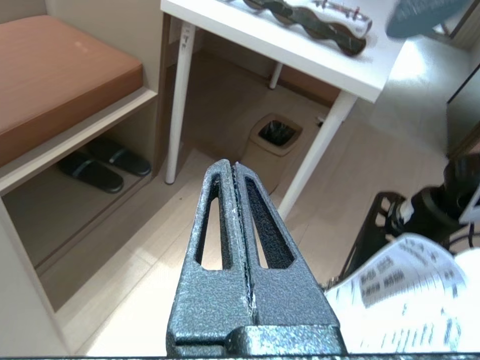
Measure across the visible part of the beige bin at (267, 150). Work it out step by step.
Real span ~ 16.2 cm
Edges: (247, 142), (287, 159)
Apparent span = sqrt((287 - 247)**2 + (159 - 142)**2) = 43 px
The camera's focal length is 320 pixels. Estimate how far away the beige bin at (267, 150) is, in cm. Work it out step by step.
Depth = focal length * real span / apparent span = 320 * 16.2 / 43 = 120.6 cm
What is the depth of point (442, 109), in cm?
221.0
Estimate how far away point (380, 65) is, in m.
0.747
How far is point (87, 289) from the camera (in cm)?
100.7
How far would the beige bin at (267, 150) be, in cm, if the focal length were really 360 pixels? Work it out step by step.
Depth = focal length * real span / apparent span = 360 * 16.2 / 43 = 135.6 cm
